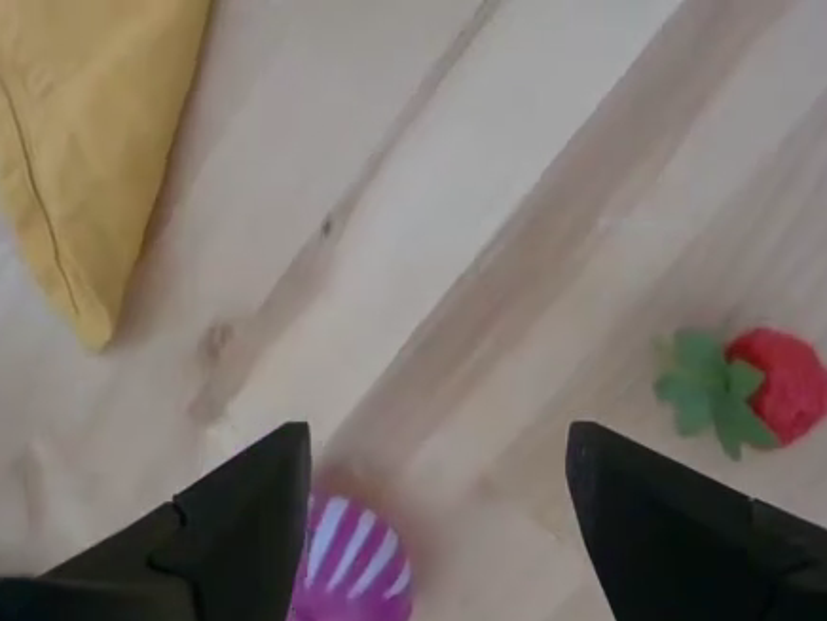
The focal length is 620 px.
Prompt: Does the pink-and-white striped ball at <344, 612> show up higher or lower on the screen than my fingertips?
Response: The pink-and-white striped ball at <344, 612> is lower in the photo.

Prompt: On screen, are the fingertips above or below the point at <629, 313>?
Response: The fingertips appear below the point at <629, 313> in the 2D image.

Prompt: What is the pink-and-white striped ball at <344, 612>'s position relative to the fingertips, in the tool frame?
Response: Should be 2.3 centimetres left, 7.6 centimetres down and 4.3 centimetres forward.

